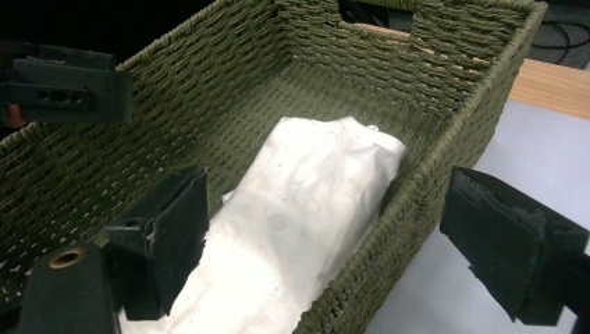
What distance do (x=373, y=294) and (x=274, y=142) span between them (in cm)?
15.6

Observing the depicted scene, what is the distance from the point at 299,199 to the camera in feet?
0.782

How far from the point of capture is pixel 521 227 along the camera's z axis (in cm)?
6.6

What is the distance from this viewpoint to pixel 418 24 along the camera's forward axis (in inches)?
9.87

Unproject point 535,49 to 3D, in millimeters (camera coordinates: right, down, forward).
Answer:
(964, -470, 1204)

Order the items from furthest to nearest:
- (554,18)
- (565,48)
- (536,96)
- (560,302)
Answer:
1. (554,18)
2. (565,48)
3. (536,96)
4. (560,302)

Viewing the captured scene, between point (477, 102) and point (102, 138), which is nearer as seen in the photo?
point (477, 102)

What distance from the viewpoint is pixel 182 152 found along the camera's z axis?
13.31 inches

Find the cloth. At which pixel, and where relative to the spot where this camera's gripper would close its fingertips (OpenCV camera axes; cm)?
(299, 209), offset (-0.5, 2.6, 12.1)

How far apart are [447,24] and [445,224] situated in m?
0.206

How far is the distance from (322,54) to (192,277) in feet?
0.903

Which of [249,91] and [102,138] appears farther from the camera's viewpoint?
[249,91]

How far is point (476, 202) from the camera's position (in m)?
0.079

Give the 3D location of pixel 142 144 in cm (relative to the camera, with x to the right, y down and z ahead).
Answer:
(-15.1, -2.2, 30.0)

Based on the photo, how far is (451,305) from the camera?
0.204 meters

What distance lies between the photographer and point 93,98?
124 millimetres

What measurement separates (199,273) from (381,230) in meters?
0.167

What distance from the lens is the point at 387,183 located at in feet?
0.720
